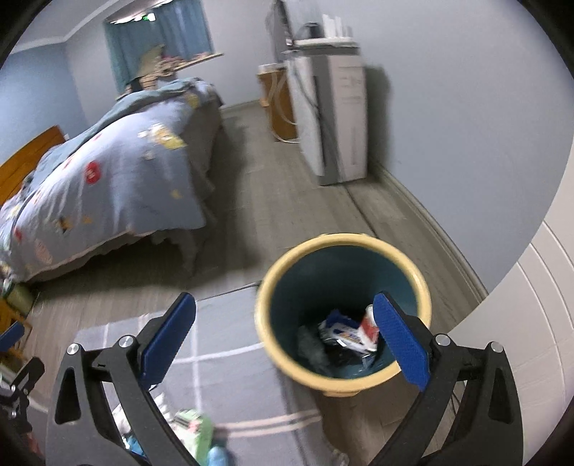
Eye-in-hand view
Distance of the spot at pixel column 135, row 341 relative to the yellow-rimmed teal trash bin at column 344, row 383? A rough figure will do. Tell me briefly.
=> About 24 cm, straight-line.
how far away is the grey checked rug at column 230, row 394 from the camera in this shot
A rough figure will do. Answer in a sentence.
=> It's about 25 cm away.
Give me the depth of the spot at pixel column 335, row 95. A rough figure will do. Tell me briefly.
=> Around 69 cm.
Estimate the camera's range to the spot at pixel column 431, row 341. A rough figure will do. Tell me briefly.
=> 6 cm, roughly.
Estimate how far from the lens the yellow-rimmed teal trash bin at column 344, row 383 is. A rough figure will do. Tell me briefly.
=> 21 cm.
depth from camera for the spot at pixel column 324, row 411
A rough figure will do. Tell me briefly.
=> Close to 37 cm.
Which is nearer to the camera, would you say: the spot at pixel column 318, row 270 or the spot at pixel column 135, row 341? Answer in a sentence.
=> The spot at pixel column 135, row 341 is nearer the lens.
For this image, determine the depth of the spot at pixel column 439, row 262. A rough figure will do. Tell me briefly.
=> Maybe 58 cm.
